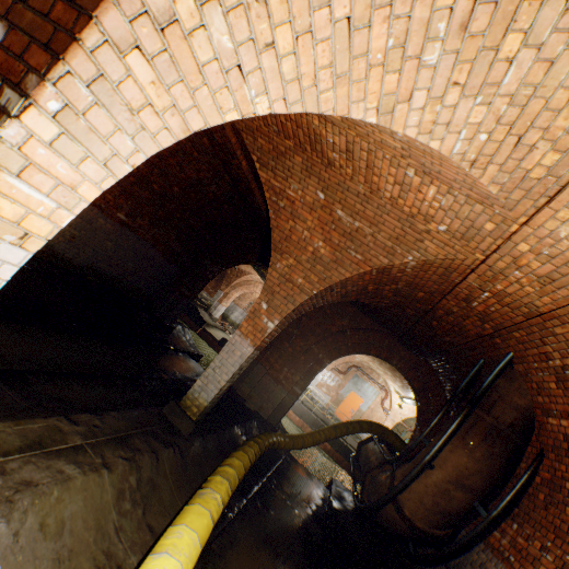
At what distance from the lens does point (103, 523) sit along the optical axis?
128 inches

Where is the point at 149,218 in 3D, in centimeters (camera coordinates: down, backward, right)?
(-175, -920, -360)

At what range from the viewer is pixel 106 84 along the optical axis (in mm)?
1437

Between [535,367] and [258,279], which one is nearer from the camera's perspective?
[535,367]

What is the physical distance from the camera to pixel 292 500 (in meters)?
8.01

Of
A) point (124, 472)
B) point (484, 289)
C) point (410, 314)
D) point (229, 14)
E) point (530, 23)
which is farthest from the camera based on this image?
point (410, 314)

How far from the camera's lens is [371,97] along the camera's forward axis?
215 centimetres

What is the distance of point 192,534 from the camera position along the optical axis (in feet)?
10.8

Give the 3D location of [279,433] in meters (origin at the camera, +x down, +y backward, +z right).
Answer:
(3.97, -9.19, -0.14)

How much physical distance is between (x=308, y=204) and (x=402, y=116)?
10.1 ft

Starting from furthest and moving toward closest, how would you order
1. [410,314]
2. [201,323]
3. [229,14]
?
[201,323] > [410,314] > [229,14]

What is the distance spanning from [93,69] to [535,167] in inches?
110

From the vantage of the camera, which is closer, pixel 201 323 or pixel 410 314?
pixel 410 314

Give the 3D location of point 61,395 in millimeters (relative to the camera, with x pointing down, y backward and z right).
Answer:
(1545, -4691, -3089)

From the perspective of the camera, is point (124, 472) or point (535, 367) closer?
point (124, 472)

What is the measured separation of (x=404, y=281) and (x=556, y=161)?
330 centimetres

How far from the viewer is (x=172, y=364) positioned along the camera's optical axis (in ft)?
33.9

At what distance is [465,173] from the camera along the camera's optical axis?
2.91m

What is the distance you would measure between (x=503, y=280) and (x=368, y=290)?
262cm

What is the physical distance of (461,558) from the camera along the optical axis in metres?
5.64

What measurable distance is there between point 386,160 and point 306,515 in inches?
305

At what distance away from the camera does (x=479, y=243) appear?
3828 mm

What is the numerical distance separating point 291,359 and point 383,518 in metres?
5.02
